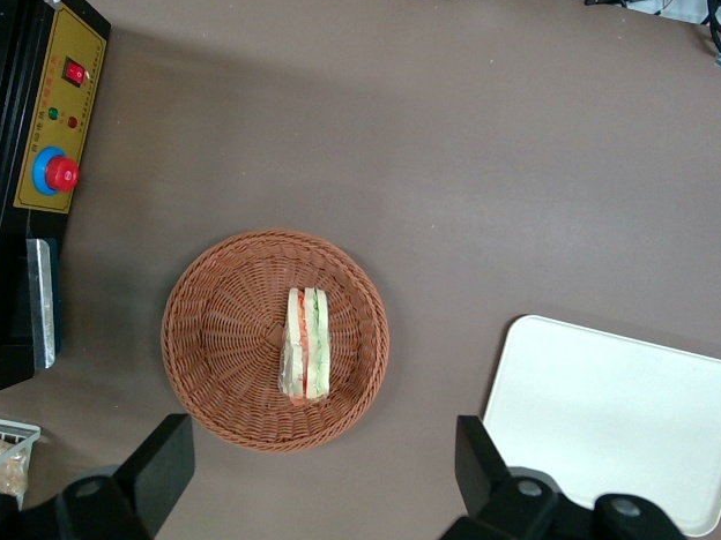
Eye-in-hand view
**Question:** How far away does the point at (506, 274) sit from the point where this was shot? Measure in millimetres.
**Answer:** 624 mm

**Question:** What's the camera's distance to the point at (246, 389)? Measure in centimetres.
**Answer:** 61.8 cm

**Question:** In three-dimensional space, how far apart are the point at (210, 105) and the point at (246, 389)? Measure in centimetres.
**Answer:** 39.0 cm

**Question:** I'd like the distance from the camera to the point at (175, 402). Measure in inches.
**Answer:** 25.0 in

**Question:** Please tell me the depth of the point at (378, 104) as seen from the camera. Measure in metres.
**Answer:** 0.607 m

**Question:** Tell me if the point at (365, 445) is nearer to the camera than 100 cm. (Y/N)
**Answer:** Y

